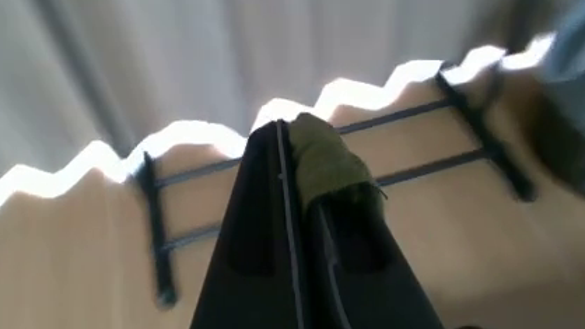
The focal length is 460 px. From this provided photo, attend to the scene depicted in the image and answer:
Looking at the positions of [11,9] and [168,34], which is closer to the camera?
[11,9]

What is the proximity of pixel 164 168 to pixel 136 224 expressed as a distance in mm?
152

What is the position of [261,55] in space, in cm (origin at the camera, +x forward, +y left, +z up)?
(94.2, 6.8, 22.7)

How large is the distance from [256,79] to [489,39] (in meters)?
0.565

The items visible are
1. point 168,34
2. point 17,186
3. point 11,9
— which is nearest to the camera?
point 11,9

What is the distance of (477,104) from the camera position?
1.083 m

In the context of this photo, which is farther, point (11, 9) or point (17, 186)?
point (17, 186)

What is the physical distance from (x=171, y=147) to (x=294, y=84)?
334 millimetres

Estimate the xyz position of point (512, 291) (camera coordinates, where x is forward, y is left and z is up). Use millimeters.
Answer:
(843, -386, -224)

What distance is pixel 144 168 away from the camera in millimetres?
1035

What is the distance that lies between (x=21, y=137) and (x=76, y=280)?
1.043 ft

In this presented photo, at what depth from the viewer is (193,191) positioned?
39.66 inches

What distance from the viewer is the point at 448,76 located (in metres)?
1.134

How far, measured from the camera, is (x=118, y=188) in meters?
1.034

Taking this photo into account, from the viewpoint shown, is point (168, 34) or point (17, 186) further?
point (17, 186)

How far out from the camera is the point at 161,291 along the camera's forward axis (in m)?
0.850

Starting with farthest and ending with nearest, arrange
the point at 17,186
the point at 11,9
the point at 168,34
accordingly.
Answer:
1. the point at 17,186
2. the point at 168,34
3. the point at 11,9

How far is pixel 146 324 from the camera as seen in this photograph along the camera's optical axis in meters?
0.844

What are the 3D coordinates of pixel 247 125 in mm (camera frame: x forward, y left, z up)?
(1014, 104, 89)

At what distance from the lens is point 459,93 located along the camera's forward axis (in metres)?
1.103

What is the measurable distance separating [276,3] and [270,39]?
0.278ft

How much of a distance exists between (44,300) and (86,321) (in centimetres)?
11.0

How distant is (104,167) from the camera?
1.060 meters
